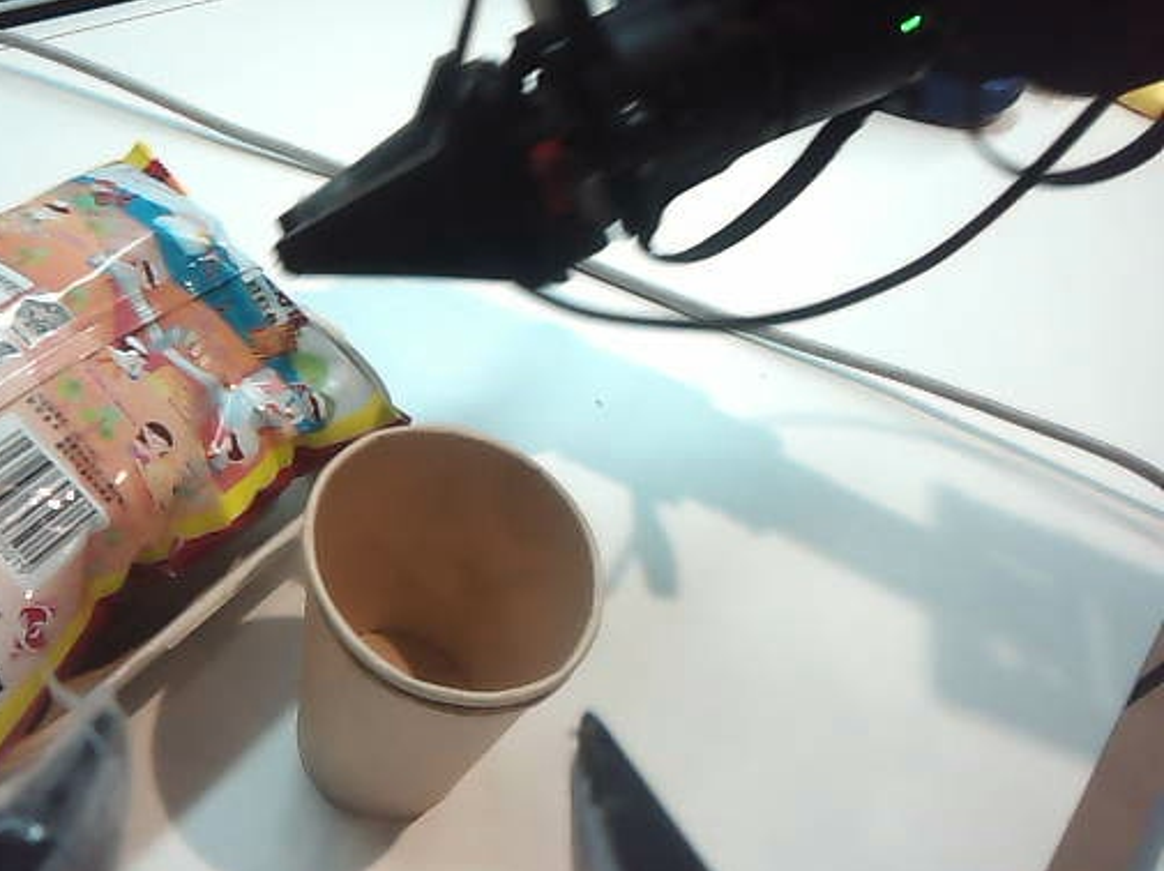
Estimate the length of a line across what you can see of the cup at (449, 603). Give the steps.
Actual span: about 9.8 cm
Edge pixels: (447, 792), (452, 430)
Apparent span = sqrt((452 - 447)^2 + (792 - 430)^2) = 362 px
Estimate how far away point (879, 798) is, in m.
0.341
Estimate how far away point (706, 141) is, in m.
0.304
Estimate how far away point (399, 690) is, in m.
0.227
